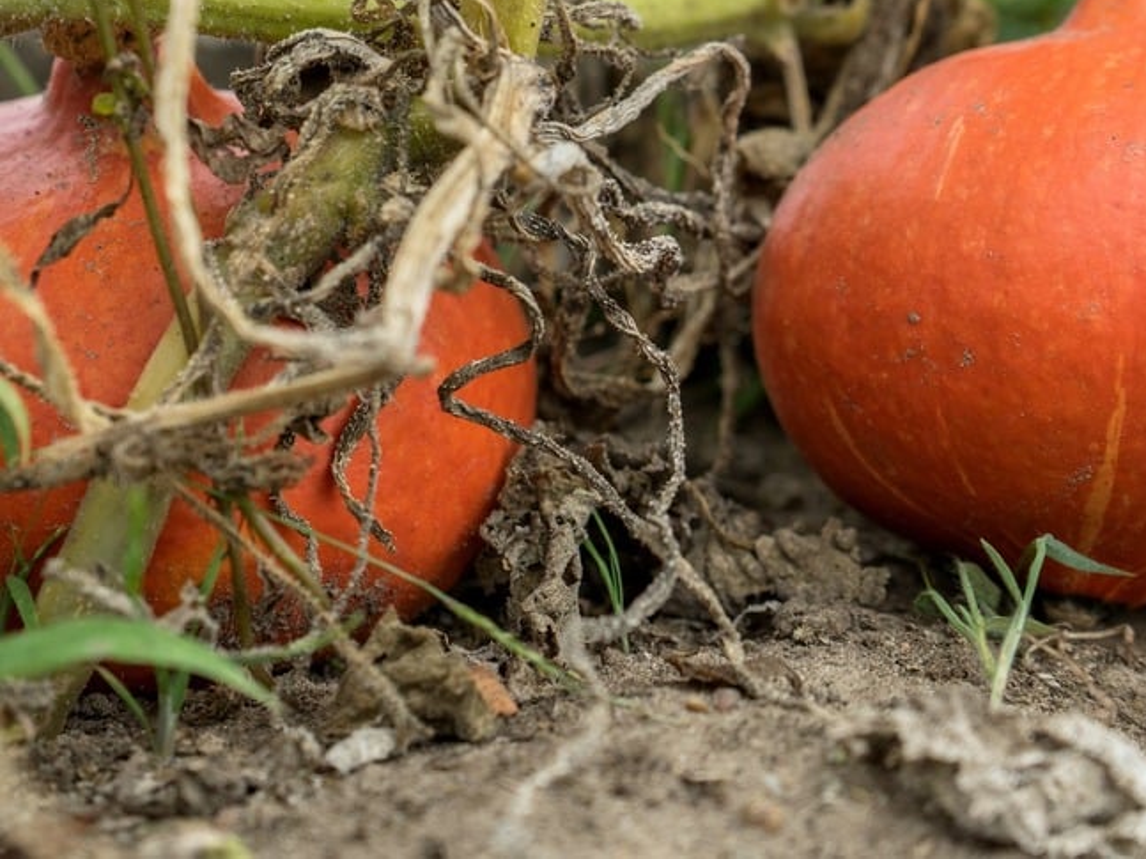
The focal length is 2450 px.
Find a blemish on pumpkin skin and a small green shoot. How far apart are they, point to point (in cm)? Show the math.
Blemish on pumpkin skin: at (1106, 468), depth ≈ 53.0 cm
Small green shoot: at (1003, 604), depth ≈ 56.5 cm
Difference in the image plane ≈ 3.9 cm
Depth difference = 56.5 - 53.0 = 3.5 cm
Total distance = sqrt(difference in the image plane^2 + depth difference^2) = sqrt(3.9^2 + 3.5^2) = 5.2 cm
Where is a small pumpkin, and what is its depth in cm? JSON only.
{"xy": [1109, 307], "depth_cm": 51.9}
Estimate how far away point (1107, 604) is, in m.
0.58
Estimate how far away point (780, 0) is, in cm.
67.2
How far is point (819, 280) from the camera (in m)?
0.56
